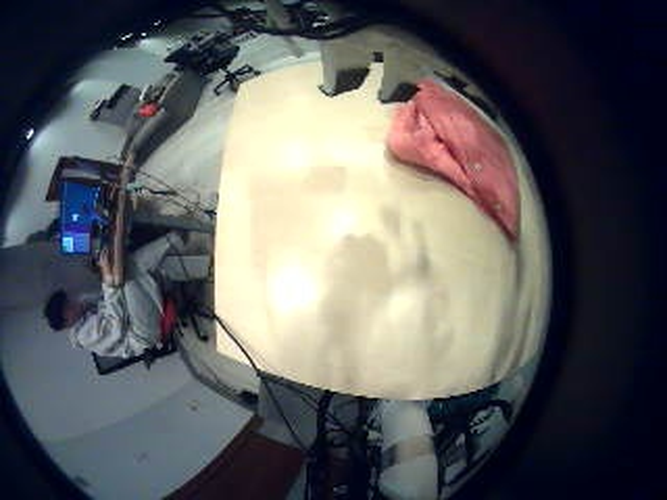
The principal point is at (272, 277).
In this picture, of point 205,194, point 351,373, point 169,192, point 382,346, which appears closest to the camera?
point 382,346

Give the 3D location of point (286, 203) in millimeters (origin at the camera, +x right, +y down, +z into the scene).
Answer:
(22, -120, 238)

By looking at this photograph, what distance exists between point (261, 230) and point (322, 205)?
0.11m

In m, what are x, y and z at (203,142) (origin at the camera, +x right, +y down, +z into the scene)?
(-0.804, -1.561, 1.342)

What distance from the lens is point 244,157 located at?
26.5 centimetres

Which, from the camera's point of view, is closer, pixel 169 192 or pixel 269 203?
pixel 269 203

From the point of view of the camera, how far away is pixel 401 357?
0.18 metres

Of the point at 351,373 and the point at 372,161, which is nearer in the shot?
the point at 372,161

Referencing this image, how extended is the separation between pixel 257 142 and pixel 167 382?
2191mm

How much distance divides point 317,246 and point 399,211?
0.425ft

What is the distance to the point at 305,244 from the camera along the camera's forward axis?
0.759ft

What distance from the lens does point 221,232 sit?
303 millimetres

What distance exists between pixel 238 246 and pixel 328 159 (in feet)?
0.71

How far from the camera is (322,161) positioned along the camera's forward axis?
20.4 centimetres

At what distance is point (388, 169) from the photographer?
0.533 ft

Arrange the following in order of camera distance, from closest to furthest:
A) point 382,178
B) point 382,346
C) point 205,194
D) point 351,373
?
point 382,178 → point 382,346 → point 351,373 → point 205,194

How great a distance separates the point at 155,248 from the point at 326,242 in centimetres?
94.8

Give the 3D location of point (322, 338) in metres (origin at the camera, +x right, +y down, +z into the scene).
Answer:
(0.078, 0.098, 0.232)

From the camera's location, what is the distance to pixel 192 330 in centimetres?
150.5

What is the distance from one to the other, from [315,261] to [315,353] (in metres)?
0.15

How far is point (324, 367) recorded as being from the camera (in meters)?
0.23

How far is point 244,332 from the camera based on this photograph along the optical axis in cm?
29.8
